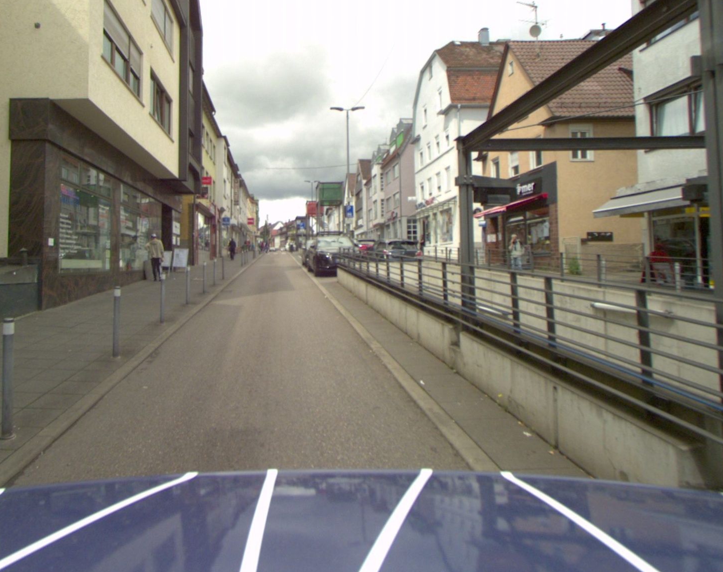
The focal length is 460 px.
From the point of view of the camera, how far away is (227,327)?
8.56 metres

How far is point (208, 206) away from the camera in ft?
94.2

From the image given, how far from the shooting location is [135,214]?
1408 cm

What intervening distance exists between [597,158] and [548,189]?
59.1 ft

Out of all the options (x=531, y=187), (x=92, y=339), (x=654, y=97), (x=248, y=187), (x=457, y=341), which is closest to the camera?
(x=457, y=341)

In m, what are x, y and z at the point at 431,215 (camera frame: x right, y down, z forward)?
(5.12, -5.68, 37.59)

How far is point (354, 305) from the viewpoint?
1131cm

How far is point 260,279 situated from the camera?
1826 cm

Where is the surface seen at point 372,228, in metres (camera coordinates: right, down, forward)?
(0.86, -7.65, 61.32)

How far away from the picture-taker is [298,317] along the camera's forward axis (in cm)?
977

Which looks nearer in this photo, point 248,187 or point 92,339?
point 92,339

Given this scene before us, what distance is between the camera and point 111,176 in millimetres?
11521

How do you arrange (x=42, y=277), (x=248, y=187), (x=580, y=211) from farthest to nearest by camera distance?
(x=248, y=187) → (x=580, y=211) → (x=42, y=277)

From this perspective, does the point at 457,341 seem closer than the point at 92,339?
Yes

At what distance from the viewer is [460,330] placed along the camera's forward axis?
546 cm

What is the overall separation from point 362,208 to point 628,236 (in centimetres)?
4963

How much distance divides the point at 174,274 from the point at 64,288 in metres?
9.18

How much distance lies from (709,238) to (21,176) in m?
18.2

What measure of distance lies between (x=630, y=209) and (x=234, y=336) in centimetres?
1276

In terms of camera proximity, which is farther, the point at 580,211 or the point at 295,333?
the point at 580,211

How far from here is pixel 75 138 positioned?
9350mm

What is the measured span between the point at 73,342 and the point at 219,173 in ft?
97.6

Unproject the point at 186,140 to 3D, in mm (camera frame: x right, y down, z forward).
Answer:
(-7092, -5788, 16833)
